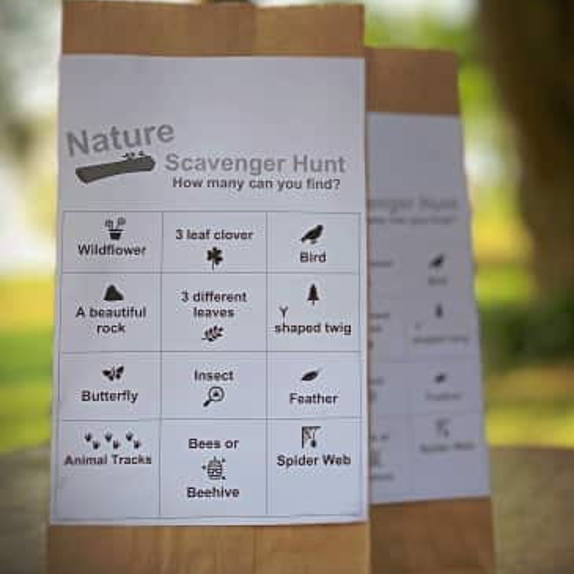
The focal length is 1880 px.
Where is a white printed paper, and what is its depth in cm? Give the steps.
Position in the image: (209, 291)
Opposite edges: (206, 521), (216, 58)
Apparent size = √((216 − 206)² + (521 − 58)²) = 463 px
True size ≈ 19.0 cm
Depth = focal length × true size ÷ apparent size = 1880 × 19.0 ÷ 463 = 77.1 cm
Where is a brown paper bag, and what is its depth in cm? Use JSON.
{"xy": [208, 562], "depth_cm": 76.3}
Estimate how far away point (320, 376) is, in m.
0.773
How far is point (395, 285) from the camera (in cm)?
90.5
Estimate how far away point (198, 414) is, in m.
0.770
